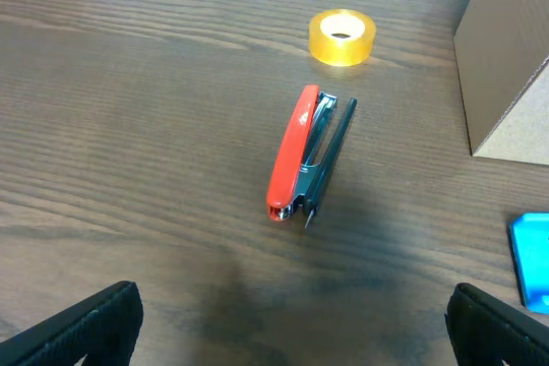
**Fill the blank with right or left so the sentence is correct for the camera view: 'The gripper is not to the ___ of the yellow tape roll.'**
right

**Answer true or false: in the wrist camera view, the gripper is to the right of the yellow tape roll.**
false

